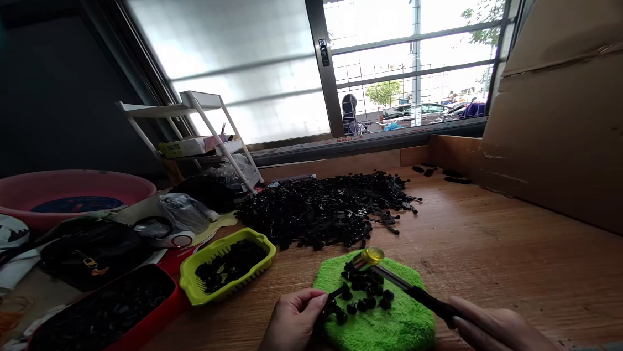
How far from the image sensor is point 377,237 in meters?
0.436

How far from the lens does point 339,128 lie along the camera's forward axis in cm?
84.4

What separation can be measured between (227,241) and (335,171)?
25.39 inches

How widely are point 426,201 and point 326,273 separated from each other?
1.438 ft

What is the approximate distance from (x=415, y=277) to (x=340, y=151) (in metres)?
0.711

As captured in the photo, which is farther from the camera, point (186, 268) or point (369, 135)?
point (369, 135)

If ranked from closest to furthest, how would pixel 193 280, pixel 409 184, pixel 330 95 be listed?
pixel 193 280
pixel 409 184
pixel 330 95

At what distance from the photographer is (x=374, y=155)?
36.44 inches

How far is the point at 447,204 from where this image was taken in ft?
1.739

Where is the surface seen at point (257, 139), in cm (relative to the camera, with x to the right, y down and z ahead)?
(-27.9, -25.5, 91.1)

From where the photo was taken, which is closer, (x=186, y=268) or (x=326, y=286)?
(x=326, y=286)

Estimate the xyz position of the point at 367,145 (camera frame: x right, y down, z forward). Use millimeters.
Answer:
(282, -201, 875)

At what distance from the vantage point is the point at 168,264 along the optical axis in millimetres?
443

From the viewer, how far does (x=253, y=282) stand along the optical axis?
14.75 inches

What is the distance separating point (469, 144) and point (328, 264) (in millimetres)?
740

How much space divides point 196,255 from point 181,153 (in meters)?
0.480

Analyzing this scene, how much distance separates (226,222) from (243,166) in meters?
0.313

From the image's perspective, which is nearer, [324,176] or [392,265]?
[392,265]

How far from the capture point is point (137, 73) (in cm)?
71.5

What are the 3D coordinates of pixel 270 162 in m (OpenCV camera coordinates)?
(-0.215, -0.092, 0.908)

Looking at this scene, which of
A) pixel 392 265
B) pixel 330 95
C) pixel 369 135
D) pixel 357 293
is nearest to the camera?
pixel 357 293

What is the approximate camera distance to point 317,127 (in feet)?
2.960

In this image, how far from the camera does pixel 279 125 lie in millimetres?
898
